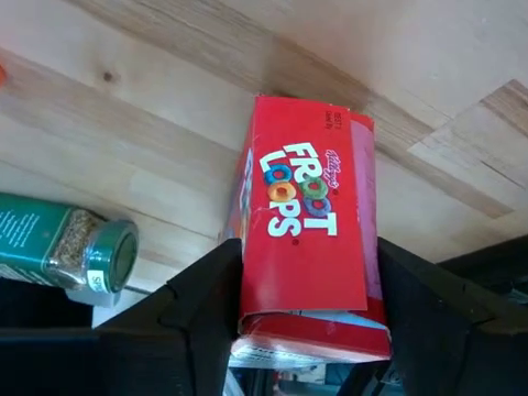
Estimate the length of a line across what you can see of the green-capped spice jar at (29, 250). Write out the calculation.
True size: about 5.0 cm
Opposite edges: (21, 280), (43, 200)
Size in pixels = sqrt((43 - 21)^2 + (280 - 200)^2) = 83 px
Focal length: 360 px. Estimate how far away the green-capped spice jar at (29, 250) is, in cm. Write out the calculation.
Depth = focal length * true size / size in pixels = 360 * 5.0 / 83 = 21.7 cm
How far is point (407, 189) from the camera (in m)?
0.160
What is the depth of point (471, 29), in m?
0.096
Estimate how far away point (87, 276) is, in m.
0.206
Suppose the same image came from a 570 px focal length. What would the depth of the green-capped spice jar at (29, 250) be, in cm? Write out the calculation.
Depth = focal length * true size / size in pixels = 570 * 5.0 / 83 = 34.3 cm
